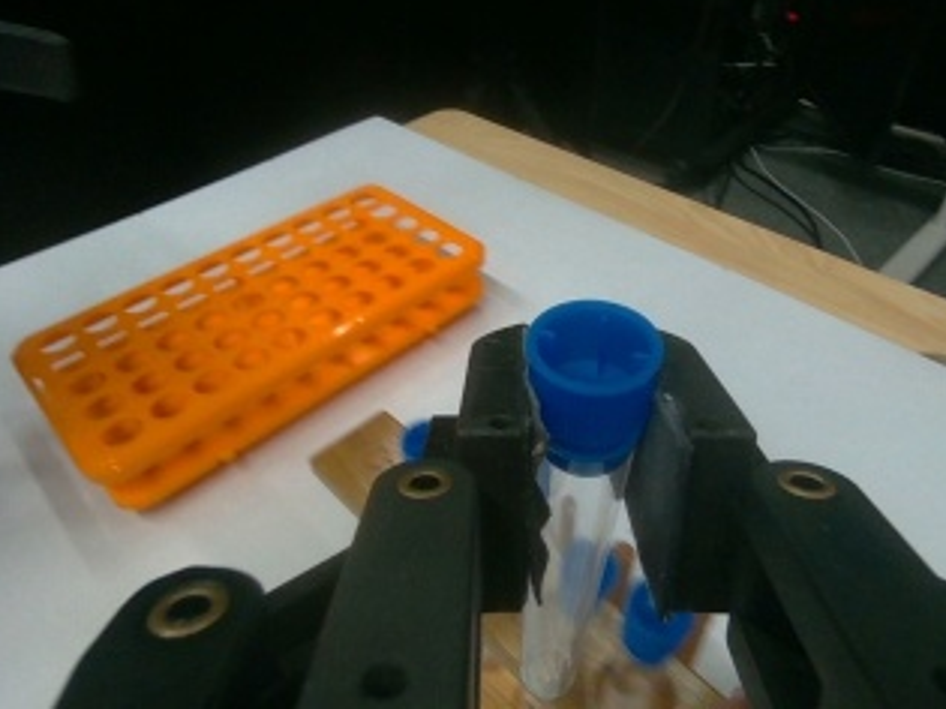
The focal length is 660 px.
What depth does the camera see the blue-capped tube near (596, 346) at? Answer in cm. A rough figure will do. 8
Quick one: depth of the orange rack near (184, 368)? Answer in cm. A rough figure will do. 34
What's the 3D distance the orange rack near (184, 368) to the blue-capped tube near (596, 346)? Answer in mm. 316
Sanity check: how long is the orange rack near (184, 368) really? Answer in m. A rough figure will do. 0.24
